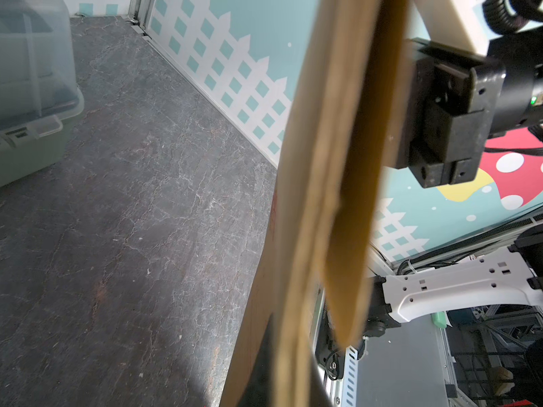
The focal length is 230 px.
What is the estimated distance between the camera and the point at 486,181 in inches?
20.43

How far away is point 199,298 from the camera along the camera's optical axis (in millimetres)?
360

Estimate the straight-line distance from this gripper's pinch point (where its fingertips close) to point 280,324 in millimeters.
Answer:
28

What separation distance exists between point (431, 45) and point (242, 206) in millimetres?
407

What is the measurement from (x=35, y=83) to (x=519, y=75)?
36.6cm

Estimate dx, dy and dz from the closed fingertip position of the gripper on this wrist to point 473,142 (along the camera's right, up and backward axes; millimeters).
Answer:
(105, 80, -22)

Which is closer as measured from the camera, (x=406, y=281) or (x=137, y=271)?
(x=137, y=271)

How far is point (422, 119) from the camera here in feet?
0.458

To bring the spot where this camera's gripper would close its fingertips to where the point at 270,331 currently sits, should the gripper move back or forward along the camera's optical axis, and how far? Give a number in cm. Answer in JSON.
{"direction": "back", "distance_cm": 2.3}

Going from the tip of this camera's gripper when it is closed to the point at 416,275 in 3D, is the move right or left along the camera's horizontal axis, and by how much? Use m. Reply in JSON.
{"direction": "right", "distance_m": 0.246}

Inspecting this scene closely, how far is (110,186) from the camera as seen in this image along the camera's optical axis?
35.8 centimetres

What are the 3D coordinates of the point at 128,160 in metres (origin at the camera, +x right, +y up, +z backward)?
(-0.237, 0.068, -0.392)

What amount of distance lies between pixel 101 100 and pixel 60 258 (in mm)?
265

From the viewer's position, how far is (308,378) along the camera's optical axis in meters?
0.063

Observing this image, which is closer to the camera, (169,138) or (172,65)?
(169,138)

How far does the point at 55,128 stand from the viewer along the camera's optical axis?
24.3cm

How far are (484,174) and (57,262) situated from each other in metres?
0.804

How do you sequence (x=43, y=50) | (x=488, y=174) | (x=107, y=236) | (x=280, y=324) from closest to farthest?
1. (x=280, y=324)
2. (x=43, y=50)
3. (x=107, y=236)
4. (x=488, y=174)

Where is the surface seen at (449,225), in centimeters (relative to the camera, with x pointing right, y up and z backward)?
(50.7, -5.9, -61.9)

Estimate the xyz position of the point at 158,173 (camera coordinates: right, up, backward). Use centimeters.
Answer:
(-19.7, 5.0, -41.3)

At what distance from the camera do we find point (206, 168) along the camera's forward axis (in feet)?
1.586

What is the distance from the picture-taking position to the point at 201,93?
57.6 centimetres

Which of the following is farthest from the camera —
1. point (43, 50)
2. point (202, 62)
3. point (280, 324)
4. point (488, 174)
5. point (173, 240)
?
point (202, 62)

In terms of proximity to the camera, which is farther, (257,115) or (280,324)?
(257,115)

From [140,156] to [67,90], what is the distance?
166mm

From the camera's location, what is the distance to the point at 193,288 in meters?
0.362

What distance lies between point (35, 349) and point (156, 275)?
0.124 meters
